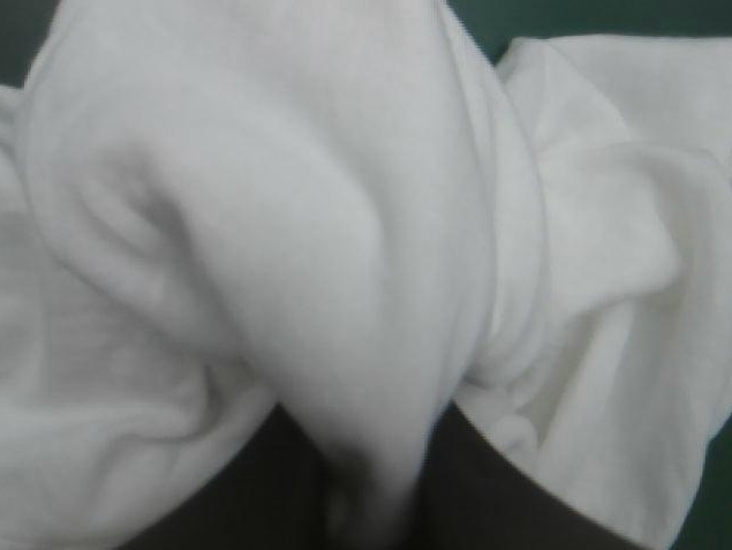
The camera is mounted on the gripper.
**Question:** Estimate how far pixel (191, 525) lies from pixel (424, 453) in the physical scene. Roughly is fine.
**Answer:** about 0.03 meters

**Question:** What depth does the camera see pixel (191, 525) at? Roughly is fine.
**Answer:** about 0.06 meters

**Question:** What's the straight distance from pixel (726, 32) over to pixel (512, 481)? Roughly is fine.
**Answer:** about 0.16 meters

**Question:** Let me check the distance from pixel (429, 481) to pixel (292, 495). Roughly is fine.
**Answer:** about 0.02 meters

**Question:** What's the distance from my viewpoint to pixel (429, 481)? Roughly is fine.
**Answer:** about 0.08 meters

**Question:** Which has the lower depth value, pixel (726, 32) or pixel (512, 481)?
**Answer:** pixel (512, 481)

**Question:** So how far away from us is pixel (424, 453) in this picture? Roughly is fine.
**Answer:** about 0.08 meters

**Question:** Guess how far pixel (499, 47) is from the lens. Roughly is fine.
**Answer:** about 0.15 meters

